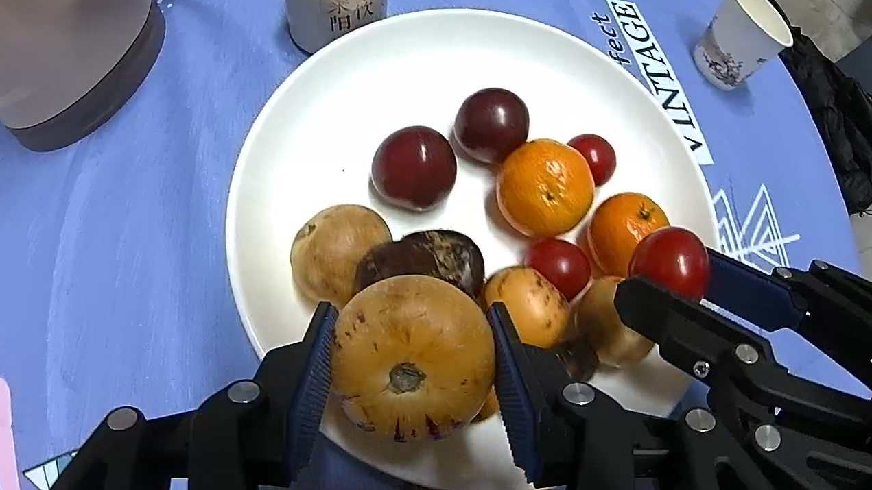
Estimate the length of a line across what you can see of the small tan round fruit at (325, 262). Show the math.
Physical size ≈ 4.4 cm
Edge pixels: (303, 295), (364, 207)
Apparent size = √((364 - 303)² + (295 - 207)²) = 107 px
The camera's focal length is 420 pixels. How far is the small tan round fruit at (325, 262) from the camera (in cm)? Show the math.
Distance = focal length · physical size / apparent size = 420 · 4.4 / 107 = 17.3 cm
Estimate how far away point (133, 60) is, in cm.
22.6
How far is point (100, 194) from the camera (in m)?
0.205
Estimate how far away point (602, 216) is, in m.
0.189
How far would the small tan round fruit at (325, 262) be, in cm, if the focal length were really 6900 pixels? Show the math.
Distance = focal length · physical size / apparent size = 6900 · 4.4 / 107 = 283.7 cm
